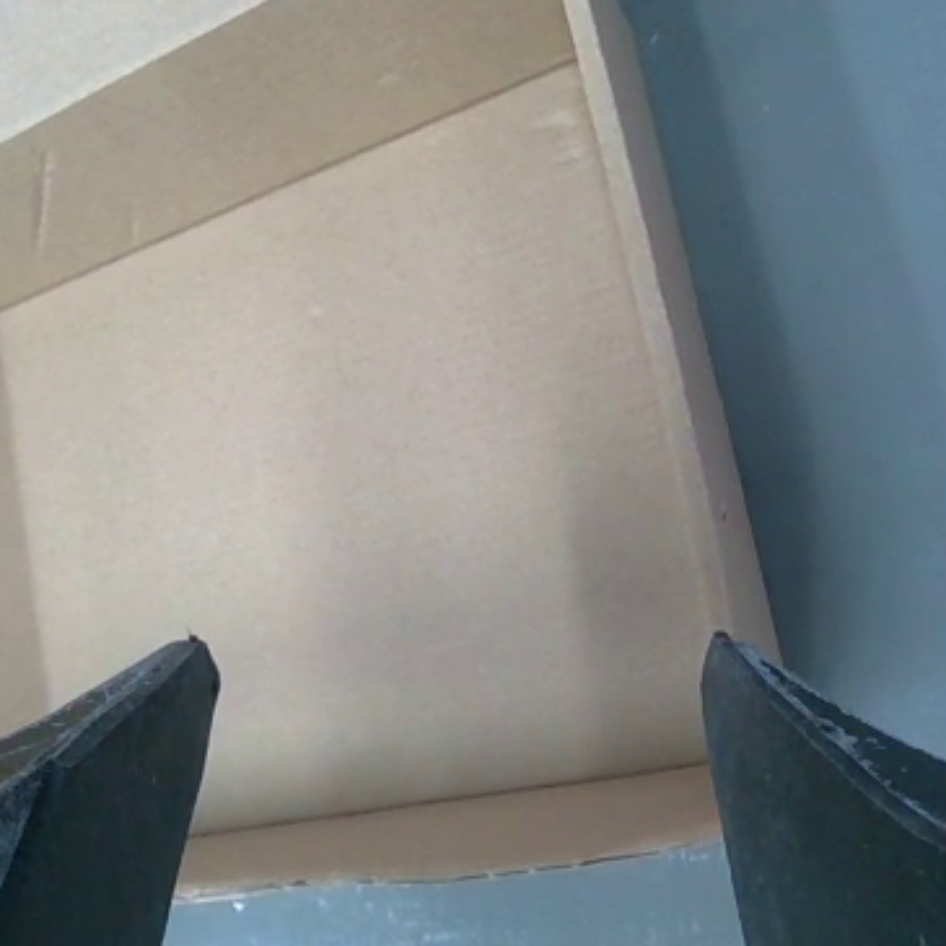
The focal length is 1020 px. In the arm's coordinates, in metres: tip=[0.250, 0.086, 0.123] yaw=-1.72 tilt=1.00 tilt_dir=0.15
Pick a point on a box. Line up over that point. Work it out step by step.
Box: at (294, 353)
Going straight down, the gripper lands at: (647, 632)
Offset right in the image: about -0.102 m
Offset up in the image: about 0.077 m
Image right, in the arm's axes = (cos(yaw), sin(yaw)) = (cos(-1.72), sin(-1.72)) = (-0.149, -0.989)
Image up, in the arm's axes = (-sin(yaw), cos(yaw)) = (0.989, -0.149)
Move = offset right * image right + offset up * image up = -0.102 * (-0.149, -0.989) + 0.077 * (0.989, -0.149) = (0.091, 0.089) m
New position = tip + move = (0.250, 0.086) + (0.091, 0.089) = (0.341, 0.175) m
Distance to move = sqrt(0.091^2 + 0.089^2) = 0.127 m
Lined up already (within 0.02 m)? 0.127 >= 0.02, so no
